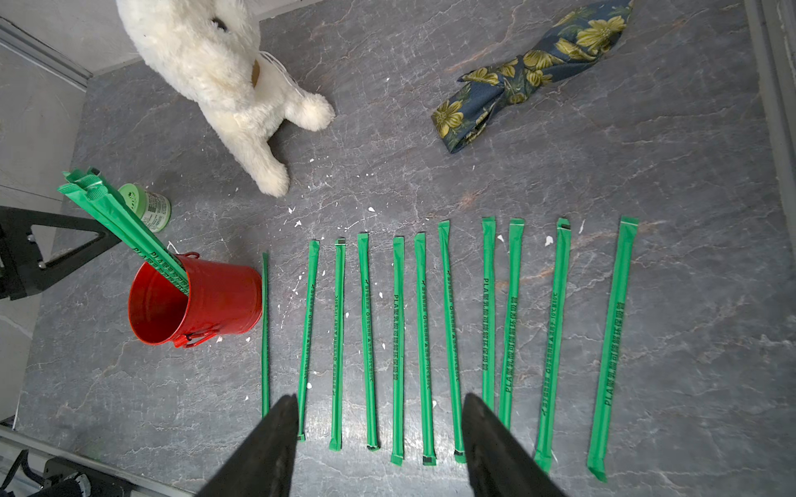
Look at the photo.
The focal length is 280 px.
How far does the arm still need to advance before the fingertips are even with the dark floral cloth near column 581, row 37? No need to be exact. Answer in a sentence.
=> The gripper's remaining advance to be level with the dark floral cloth near column 581, row 37 is 11 inches.
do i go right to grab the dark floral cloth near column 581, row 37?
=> yes
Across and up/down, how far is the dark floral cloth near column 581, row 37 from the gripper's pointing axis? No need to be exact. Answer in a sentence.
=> To line the gripper up with the dark floral cloth near column 581, row 37 in its own frame, it should move 8 inches to the right and 6 inches up.
